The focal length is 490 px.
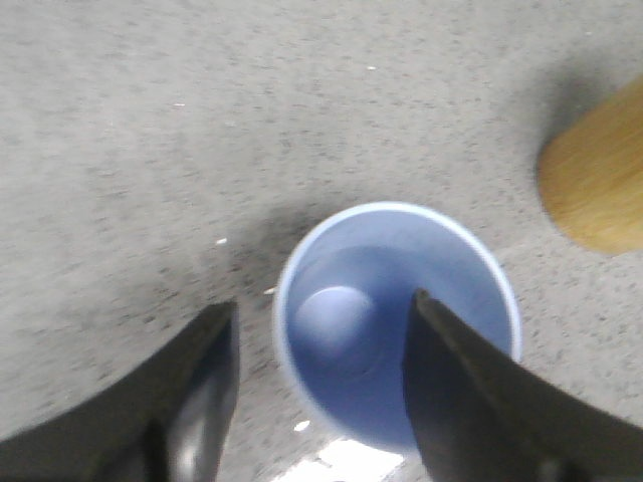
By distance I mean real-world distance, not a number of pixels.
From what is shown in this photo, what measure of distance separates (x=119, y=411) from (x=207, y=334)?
2.8cm

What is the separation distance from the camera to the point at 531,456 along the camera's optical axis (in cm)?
6.4

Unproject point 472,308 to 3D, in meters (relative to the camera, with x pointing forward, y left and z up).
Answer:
(0.176, -0.054, -0.032)

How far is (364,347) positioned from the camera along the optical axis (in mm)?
244

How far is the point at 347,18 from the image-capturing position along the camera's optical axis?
30.1 cm

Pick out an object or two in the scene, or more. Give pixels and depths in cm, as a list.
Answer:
- cup [381, 301]: 24.1 cm

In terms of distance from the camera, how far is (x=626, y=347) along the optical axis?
0.27 meters

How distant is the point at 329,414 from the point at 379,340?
0.10m

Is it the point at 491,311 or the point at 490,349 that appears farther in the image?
the point at 491,311

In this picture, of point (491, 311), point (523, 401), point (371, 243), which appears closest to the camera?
point (523, 401)

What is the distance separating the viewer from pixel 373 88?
0.956ft

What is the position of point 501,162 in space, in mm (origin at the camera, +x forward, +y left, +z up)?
(291, -106, 33)

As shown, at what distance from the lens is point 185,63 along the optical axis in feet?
0.91

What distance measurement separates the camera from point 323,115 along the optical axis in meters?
0.28

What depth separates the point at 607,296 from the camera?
0.916 ft

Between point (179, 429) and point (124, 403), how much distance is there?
0.40 inches

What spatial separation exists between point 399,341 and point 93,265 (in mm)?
153

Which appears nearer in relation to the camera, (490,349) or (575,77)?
(490,349)
